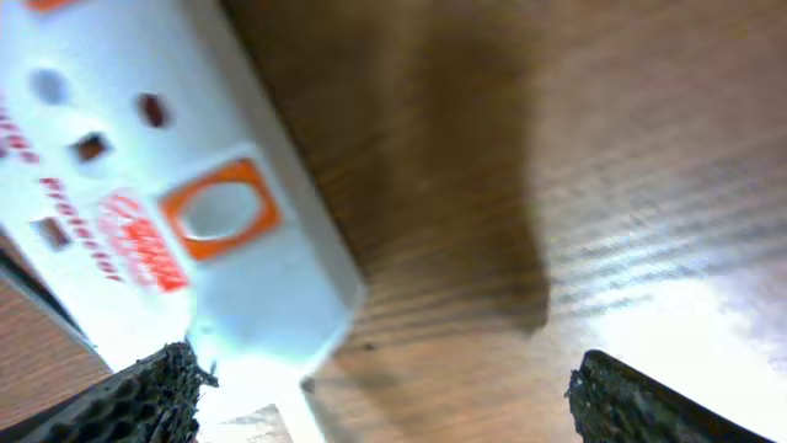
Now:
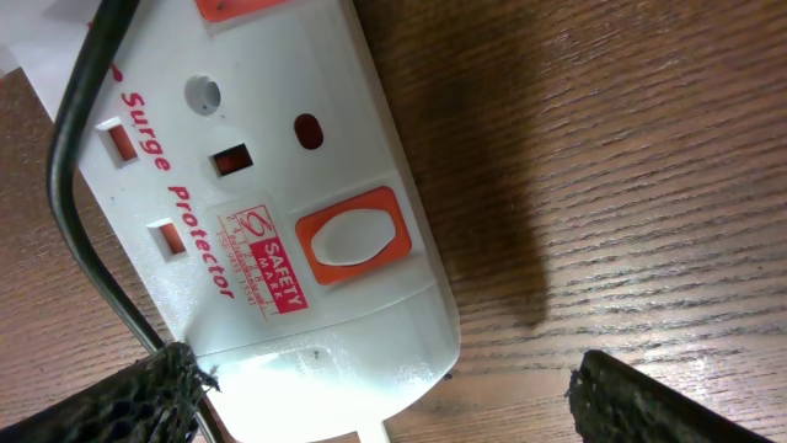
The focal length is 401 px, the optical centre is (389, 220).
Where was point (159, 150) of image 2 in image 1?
[23, 144]
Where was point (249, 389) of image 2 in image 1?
hidden
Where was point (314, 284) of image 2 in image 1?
[187, 260]
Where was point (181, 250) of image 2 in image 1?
[66, 240]
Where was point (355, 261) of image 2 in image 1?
[223, 234]
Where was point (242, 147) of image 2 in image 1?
[97, 133]
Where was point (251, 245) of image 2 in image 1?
[123, 228]
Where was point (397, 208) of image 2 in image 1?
[261, 179]
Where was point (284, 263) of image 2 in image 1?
[157, 243]
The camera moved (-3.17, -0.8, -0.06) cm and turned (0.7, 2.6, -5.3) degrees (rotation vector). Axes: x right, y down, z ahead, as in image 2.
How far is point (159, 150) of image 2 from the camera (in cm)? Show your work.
Match in image 1: (23, 144)
Lens distortion: small
With the camera's turn undone = (23, 144) rotated by (-0.7, -2.6, 5.3) degrees = (-2, 110)
Shift in x = -2 - 159 = -161 px
Pixels from centre = -2 - 389 = -391 px
Depth = (focal length * move right - pixels from centre * move ahead) / shift = (401 * (-3.17) - (-391) * (-0.06)) / (-161) = (-1271.17 - 23.46) / (-161) = -1294.63 / (-161) = 8.0 cm
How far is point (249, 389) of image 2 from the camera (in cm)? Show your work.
Match in image 1: hidden, so can't triangulate
Depth ≈ 9.5 cm
